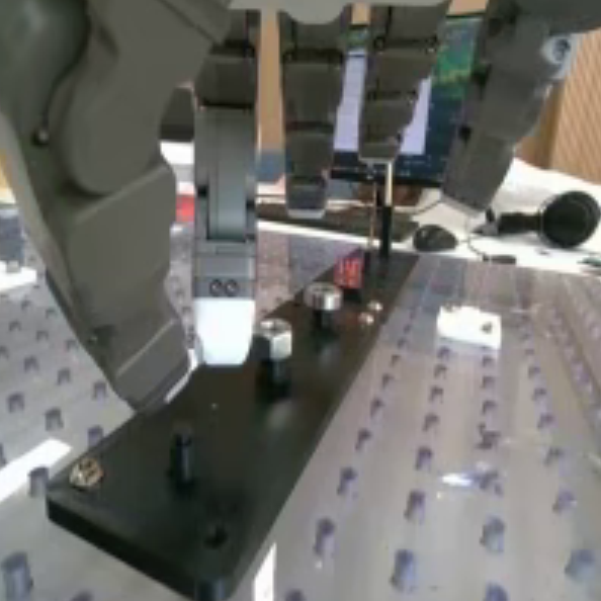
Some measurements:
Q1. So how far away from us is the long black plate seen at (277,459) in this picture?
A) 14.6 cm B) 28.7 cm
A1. A)

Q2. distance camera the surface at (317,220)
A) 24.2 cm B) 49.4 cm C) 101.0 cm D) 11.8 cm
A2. C)

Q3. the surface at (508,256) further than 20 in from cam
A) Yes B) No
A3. A)

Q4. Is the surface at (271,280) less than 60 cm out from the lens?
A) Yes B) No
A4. A)

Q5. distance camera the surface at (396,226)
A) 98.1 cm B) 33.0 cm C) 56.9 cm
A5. A)

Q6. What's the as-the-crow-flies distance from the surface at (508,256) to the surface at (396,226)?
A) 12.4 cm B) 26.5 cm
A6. B)

